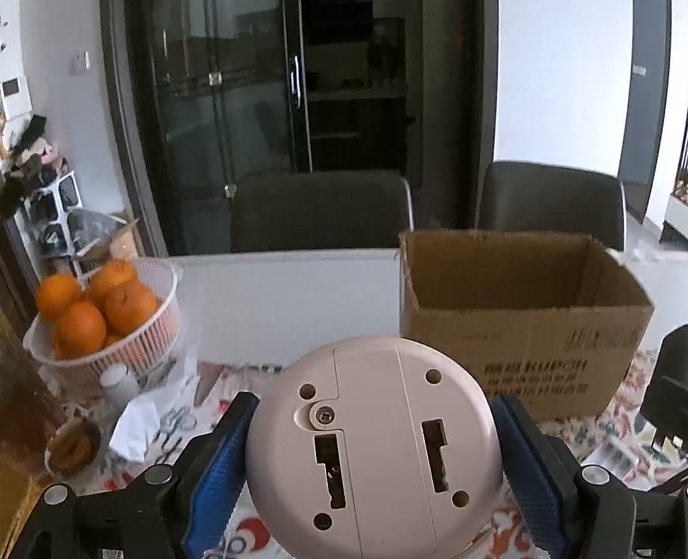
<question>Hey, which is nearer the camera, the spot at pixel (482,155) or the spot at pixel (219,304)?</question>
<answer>The spot at pixel (219,304).</answer>
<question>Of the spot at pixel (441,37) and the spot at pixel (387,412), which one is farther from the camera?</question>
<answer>The spot at pixel (441,37).</answer>
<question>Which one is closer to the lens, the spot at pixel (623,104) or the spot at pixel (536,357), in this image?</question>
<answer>The spot at pixel (536,357).</answer>
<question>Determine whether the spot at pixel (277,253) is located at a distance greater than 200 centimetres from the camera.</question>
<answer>No.</answer>
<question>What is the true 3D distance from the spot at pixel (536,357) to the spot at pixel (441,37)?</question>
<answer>Roughly 150.4 centimetres.</answer>
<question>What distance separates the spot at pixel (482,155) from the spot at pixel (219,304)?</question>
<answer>Roughly 118.3 centimetres.</answer>
